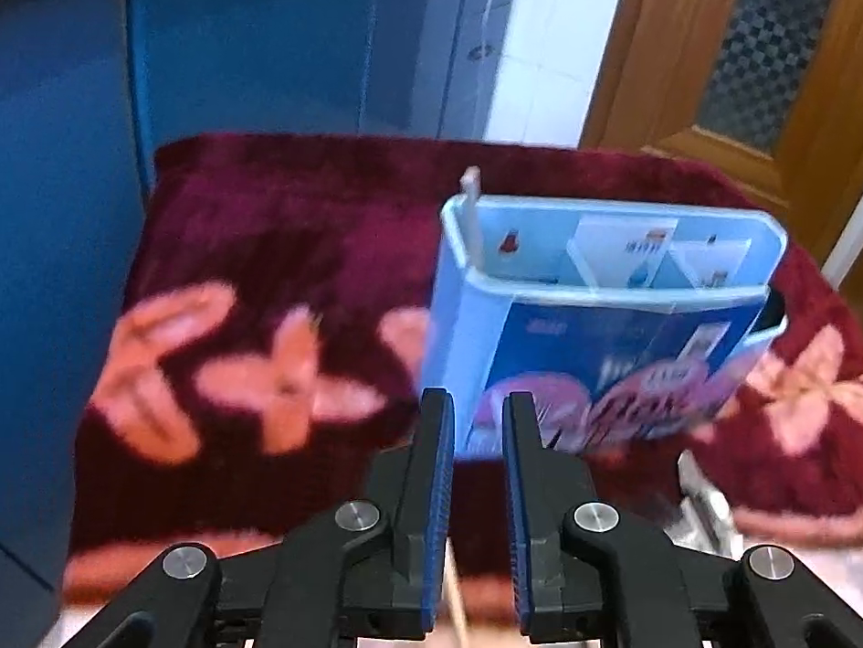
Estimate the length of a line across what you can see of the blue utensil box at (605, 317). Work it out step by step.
Physical span ≈ 12.8 cm
Opposite edges: (599, 448), (611, 202)
Span in pixels = √((611 − 599)² + (448 − 202)²) = 246 px
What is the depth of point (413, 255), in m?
0.389
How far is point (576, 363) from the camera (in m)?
0.230
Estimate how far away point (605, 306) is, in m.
0.211
